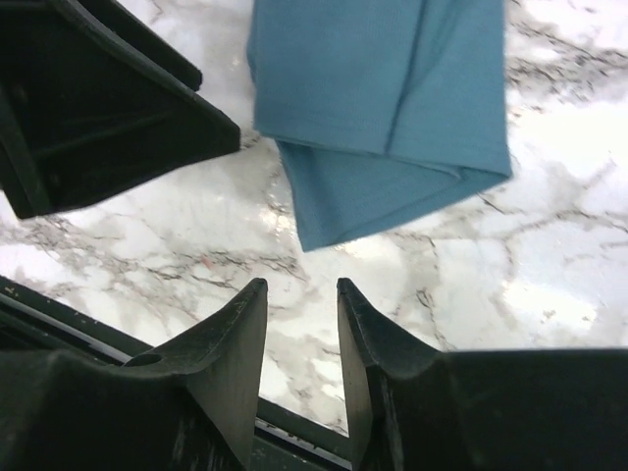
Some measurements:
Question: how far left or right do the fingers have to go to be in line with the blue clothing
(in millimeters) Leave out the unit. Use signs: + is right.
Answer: 41

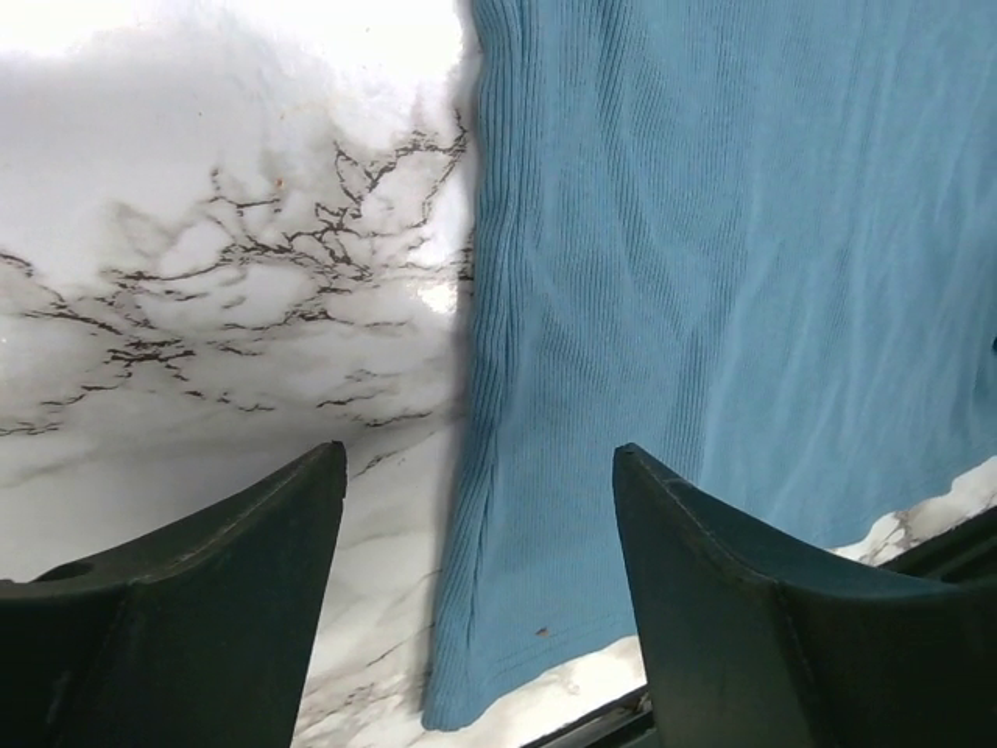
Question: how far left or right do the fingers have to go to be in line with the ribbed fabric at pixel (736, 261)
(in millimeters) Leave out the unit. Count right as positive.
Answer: 82

